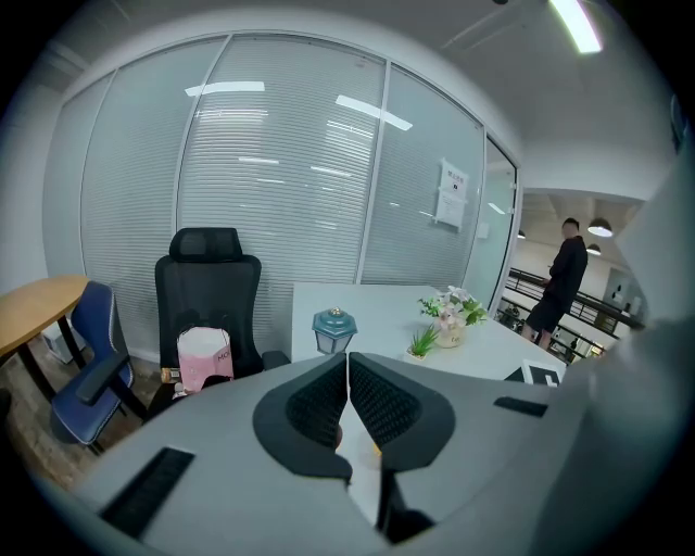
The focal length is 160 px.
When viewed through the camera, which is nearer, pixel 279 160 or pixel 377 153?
pixel 279 160

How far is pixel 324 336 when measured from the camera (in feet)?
0.815

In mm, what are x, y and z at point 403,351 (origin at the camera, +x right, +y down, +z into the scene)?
(173, 232, 455)

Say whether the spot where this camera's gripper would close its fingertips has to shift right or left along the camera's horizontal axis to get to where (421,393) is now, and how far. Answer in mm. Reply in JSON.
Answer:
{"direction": "right", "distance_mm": 21}

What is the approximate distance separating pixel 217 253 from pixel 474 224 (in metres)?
1.911

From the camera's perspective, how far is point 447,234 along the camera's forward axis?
1.181 metres

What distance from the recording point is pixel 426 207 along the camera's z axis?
1.056 metres

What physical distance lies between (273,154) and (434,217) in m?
1.134

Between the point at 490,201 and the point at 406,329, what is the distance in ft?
6.056

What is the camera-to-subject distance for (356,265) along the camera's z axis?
101.4cm

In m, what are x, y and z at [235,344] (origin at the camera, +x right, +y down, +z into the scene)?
(-0.486, 0.307, 0.606)

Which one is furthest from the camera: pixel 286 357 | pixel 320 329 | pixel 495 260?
pixel 495 260

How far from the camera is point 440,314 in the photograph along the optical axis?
446mm

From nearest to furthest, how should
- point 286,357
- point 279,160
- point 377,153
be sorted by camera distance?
1. point 286,357
2. point 279,160
3. point 377,153

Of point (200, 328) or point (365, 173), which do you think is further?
point (365, 173)

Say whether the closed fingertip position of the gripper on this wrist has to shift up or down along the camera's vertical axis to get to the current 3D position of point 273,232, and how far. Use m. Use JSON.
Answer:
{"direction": "up", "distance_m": 0.278}

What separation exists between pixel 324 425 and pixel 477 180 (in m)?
1.859

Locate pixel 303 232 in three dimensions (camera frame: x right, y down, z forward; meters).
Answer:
(-0.235, -0.231, 0.869)

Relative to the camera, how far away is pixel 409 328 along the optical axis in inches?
23.04

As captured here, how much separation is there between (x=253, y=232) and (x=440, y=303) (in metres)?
0.902

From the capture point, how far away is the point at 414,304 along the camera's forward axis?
815 mm

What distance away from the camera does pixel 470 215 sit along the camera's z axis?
1209 millimetres

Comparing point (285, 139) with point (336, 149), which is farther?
point (336, 149)

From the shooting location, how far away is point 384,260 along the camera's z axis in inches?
42.28

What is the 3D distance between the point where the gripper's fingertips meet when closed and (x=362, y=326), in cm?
47.4

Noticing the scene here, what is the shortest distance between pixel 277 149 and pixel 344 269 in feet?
2.561

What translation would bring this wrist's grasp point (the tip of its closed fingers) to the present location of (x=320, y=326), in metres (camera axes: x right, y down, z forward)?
(-0.048, 0.028, 0.141)
